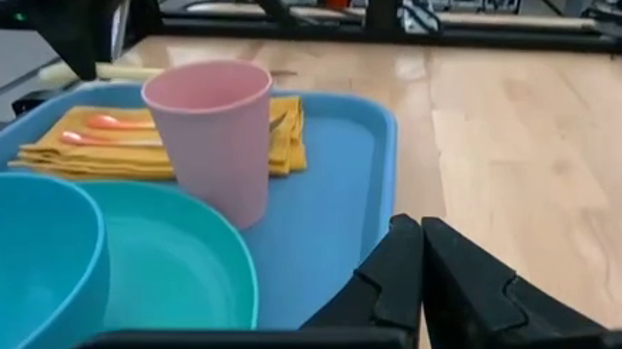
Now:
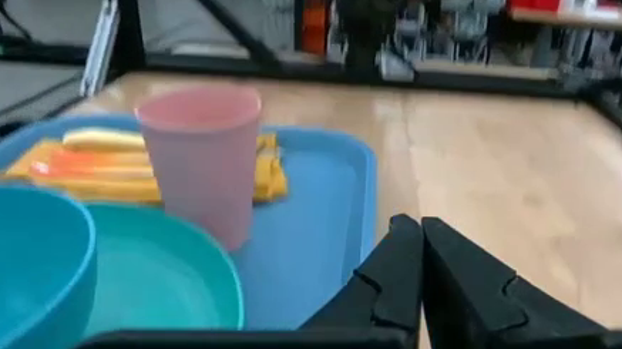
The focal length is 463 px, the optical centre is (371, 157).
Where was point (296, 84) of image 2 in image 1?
[315, 43]
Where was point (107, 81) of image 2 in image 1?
[125, 47]
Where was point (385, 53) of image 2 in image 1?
[407, 5]
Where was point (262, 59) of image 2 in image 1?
[278, 17]
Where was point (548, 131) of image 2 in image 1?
[580, 89]
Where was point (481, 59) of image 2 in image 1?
[512, 1]
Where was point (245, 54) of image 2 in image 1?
[262, 12]
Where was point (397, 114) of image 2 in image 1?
[420, 75]
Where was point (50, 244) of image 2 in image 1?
[64, 234]
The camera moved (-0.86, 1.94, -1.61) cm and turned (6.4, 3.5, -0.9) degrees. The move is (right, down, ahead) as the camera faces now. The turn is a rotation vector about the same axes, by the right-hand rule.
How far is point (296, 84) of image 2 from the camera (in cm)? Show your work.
Same point in image 1: (315, 43)
Lens distortion: small
Corrected for the turn = (315, 43) rotated by (-6.4, -3.5, 0.9) degrees = (289, 95)
Shift in y = 95 − 84 = 11 px
Pixels from centre = 95 − 157 = -62 px
Depth = (focal length × move down − pixels from centre × move ahead) / shift = (463 × 1.94 − (-62) × (-1.61)) / 11 = (898.22 − 99.82) / 11 = 798.4 / 11 = 72.6 cm
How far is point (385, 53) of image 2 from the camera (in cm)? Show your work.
Same point in image 1: (407, 5)
Lens distortion: small
Corrected for the turn = (407, 5) rotated by (-6.4, -3.5, 0.9) degrees = (380, 61)
Shift in y = 61 − 53 = 8 px, too small to triangulate
Depth ≈ 75.5 cm
